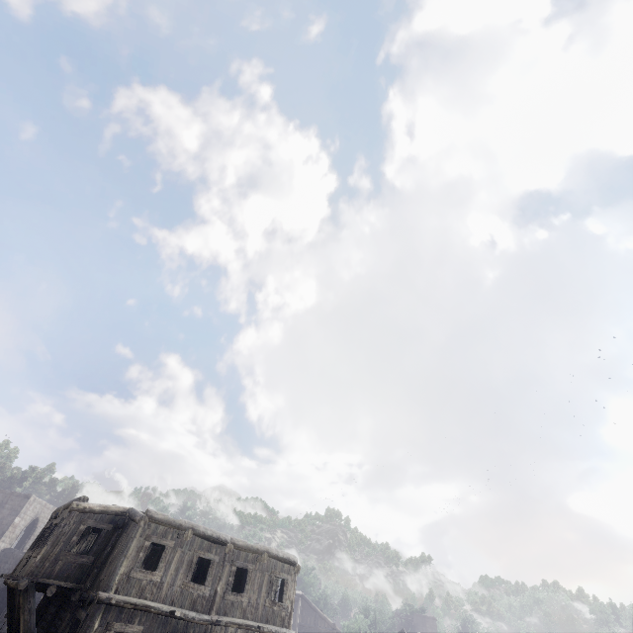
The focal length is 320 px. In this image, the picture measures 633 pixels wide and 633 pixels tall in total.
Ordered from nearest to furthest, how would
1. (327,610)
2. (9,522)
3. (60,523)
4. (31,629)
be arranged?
1. (31,629)
2. (60,523)
3. (9,522)
4. (327,610)

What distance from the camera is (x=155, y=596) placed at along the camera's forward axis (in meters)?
12.8

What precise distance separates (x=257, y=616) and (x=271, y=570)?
1.81m

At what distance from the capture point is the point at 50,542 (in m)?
13.1

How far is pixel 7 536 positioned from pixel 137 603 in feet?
108

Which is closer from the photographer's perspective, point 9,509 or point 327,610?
point 9,509

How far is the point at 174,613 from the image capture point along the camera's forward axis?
12.5 m

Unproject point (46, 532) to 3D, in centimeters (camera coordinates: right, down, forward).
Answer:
(-1268, 1017, 1489)

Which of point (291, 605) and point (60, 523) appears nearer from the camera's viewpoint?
point (60, 523)

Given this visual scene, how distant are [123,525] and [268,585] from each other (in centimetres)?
770

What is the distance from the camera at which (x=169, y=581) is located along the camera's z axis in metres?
13.4

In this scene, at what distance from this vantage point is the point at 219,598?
14289 mm

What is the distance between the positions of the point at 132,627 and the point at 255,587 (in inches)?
220

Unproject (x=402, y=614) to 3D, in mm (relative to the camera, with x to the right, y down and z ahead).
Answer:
(16489, 57473, 61000)

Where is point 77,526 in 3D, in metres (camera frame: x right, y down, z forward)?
(-10.48, 9.22, 13.88)

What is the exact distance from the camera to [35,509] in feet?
113

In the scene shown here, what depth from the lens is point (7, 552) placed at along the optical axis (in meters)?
31.4

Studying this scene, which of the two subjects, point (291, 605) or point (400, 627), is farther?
point (400, 627)

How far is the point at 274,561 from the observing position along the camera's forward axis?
658 inches

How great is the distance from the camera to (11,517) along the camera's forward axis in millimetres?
32438

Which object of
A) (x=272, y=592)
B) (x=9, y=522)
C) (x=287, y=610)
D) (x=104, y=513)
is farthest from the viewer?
(x=9, y=522)

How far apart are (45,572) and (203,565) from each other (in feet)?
22.0

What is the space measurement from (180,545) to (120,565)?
7.99ft
